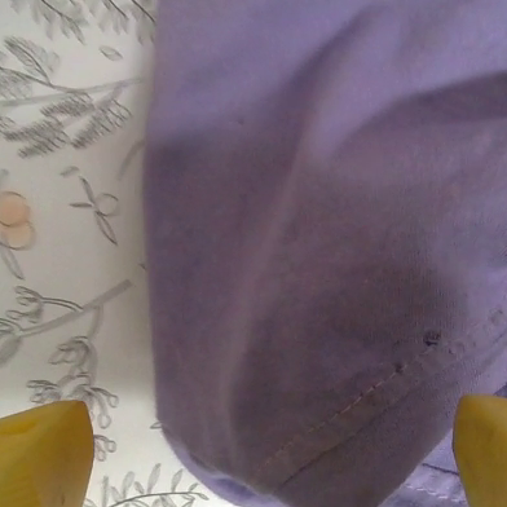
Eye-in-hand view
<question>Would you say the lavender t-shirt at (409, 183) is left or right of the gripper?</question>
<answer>Right.</answer>
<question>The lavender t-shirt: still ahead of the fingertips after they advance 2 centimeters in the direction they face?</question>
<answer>Yes.</answer>
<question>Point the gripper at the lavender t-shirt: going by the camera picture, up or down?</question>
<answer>Up.</answer>
